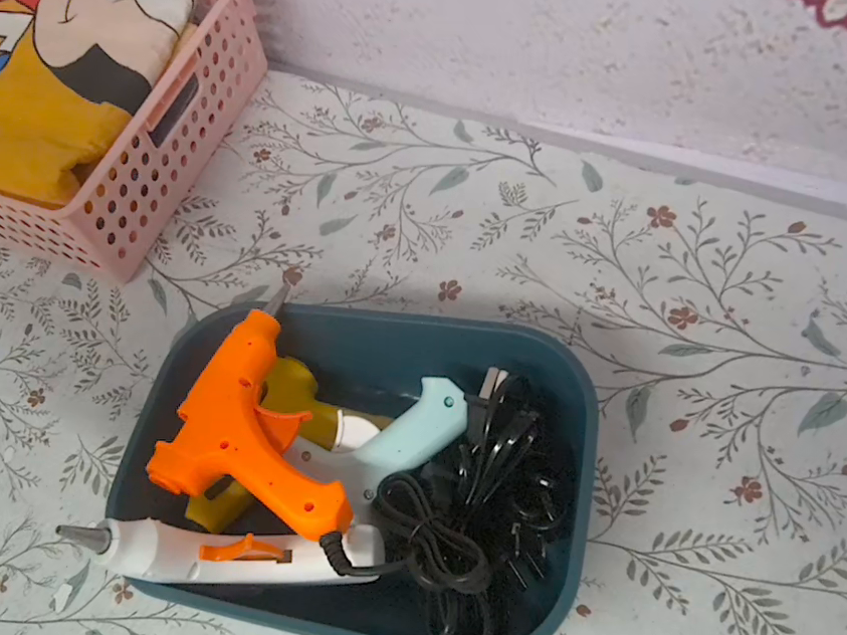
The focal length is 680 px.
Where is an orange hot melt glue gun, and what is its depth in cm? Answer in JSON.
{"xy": [236, 437], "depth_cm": 33.6}
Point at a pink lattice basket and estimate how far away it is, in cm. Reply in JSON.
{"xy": [102, 232], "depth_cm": 48.7}
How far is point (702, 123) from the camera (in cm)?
47.3
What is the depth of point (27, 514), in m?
0.451
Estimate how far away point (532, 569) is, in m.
0.348
